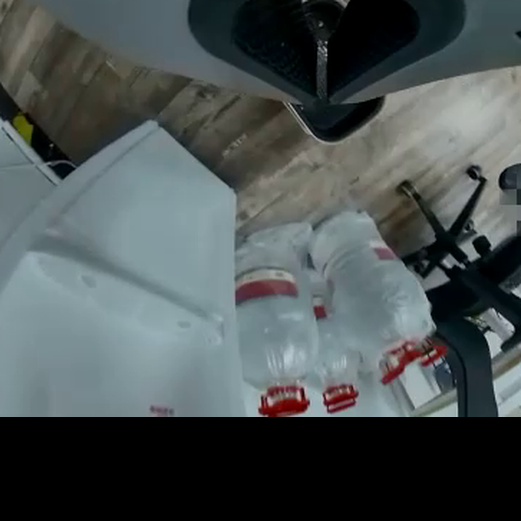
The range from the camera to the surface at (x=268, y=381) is 42.5 centimetres.
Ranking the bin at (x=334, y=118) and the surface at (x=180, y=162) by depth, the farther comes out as the surface at (x=180, y=162).
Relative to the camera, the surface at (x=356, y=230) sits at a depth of 63.6 centimetres.
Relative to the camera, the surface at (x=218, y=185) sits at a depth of 57.1 centimetres.
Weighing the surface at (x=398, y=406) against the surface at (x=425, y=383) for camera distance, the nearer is the surface at (x=398, y=406).
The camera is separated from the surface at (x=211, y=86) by 49.0 centimetres.
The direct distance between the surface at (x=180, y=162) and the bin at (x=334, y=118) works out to 35.0 centimetres.
